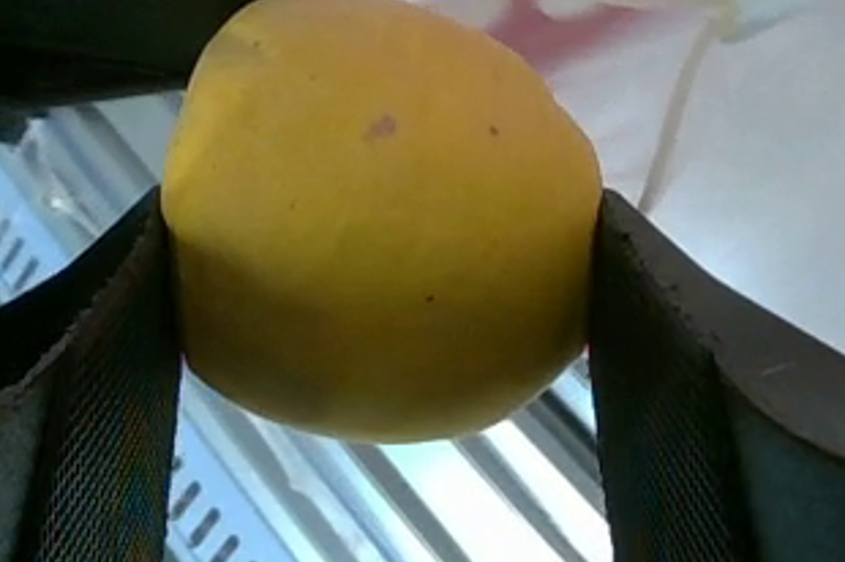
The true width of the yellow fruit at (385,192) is 5.6 cm.
